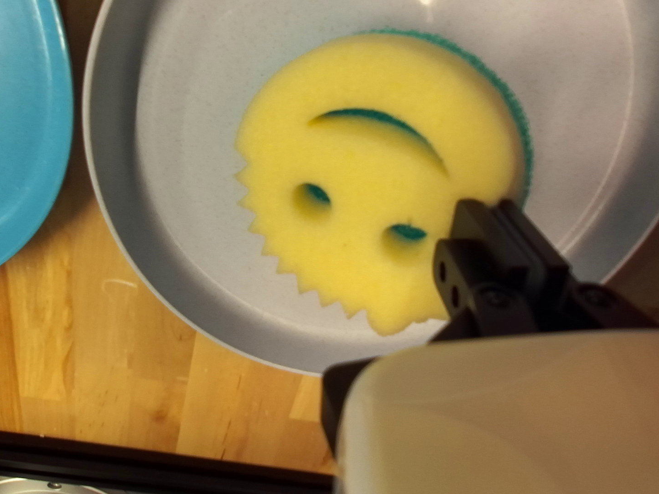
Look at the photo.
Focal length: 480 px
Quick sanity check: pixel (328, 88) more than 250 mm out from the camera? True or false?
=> False.
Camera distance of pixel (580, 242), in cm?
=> 25.8 cm.
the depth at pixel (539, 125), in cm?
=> 22.5 cm.
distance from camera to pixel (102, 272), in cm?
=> 25.3 cm.
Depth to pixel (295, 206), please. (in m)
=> 0.171 m.
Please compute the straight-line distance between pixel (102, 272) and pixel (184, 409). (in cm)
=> 11.9 cm.
